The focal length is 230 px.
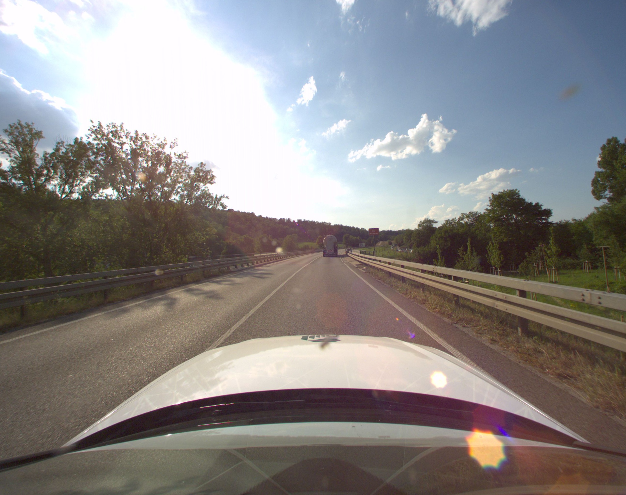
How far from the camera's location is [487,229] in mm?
54694

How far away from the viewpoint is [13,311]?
5250 millimetres

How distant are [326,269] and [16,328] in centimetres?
1320

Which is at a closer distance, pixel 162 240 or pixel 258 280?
pixel 258 280

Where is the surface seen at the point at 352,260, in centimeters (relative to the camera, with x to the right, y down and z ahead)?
(396, 156, 2662)

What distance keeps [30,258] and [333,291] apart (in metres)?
37.5

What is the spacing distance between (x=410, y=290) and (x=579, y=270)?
4783cm

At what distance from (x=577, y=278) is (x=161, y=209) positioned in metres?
53.2

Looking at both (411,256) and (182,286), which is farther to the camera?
(411,256)

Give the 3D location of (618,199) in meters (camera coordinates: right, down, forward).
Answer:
(39.39, -5.98, 30.64)

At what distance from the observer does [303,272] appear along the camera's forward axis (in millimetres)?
14748

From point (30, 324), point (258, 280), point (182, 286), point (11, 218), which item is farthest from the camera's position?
point (11, 218)

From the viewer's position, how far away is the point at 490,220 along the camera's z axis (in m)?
52.6

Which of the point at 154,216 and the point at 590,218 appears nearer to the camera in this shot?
the point at 154,216

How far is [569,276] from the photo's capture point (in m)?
31.1

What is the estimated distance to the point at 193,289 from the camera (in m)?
8.73

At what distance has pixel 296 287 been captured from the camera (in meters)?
8.82

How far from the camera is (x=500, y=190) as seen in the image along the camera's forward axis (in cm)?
5213

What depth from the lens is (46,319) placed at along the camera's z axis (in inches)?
206

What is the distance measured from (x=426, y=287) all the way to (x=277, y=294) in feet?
16.8

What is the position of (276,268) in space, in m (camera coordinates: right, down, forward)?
(-3.04, 1.67, 17.43)

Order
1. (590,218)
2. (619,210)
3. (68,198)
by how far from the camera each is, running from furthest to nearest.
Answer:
(590,218) → (619,210) → (68,198)

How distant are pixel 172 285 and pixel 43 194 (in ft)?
111
